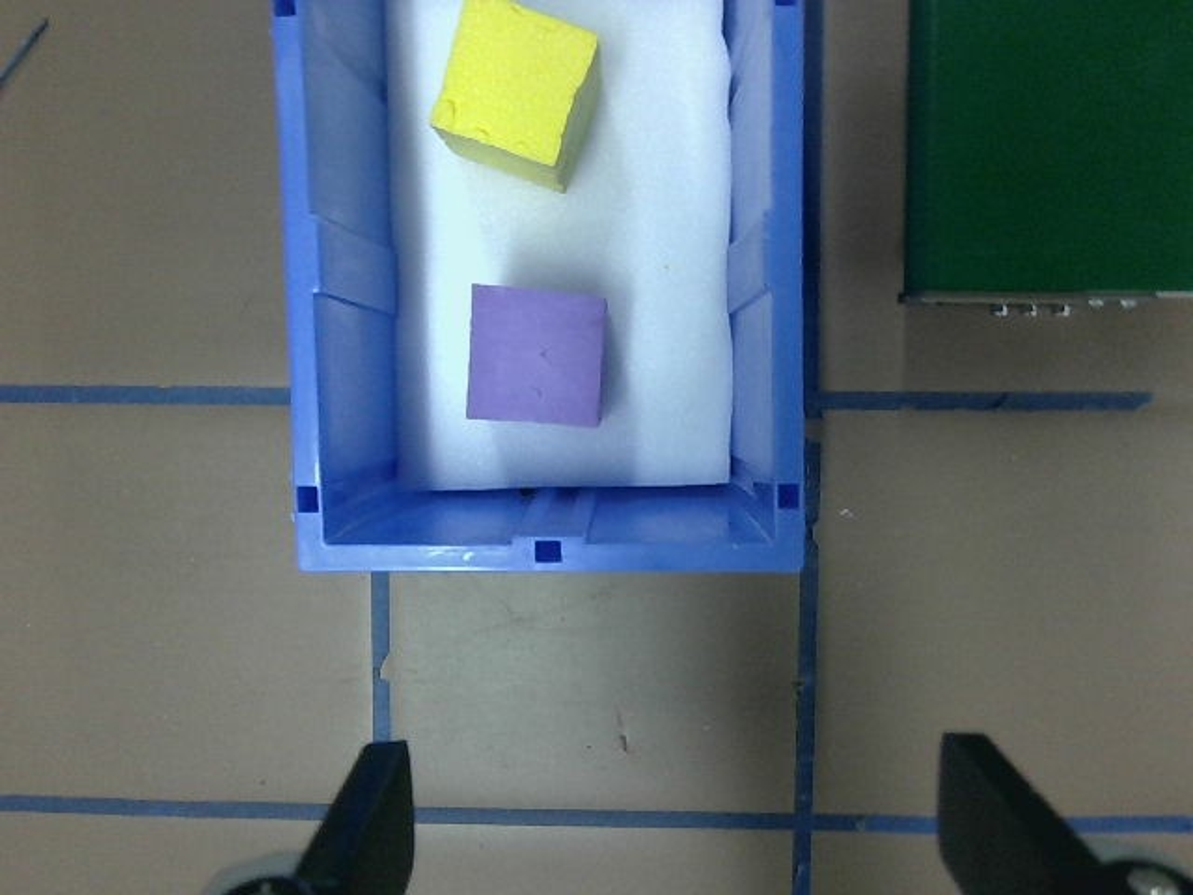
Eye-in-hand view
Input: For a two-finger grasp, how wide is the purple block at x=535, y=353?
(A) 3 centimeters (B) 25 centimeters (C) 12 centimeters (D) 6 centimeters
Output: (D) 6 centimeters
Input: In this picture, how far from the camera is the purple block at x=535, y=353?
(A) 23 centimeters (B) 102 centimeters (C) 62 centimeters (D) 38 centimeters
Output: (D) 38 centimeters
